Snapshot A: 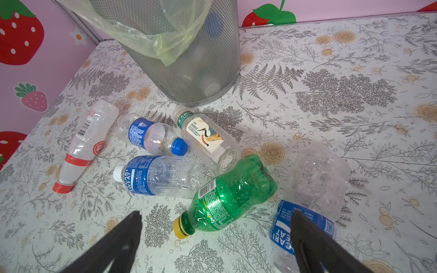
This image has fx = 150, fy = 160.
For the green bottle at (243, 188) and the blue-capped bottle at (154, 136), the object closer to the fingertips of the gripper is the green bottle.
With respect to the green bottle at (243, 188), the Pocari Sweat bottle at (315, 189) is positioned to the right in the frame.
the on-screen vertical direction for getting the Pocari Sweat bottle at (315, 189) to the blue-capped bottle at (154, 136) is up
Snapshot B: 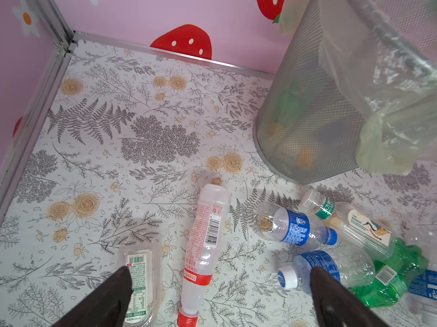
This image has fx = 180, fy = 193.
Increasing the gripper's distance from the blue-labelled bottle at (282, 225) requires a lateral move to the left.
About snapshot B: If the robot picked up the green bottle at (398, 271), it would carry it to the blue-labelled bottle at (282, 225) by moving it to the left in the frame.
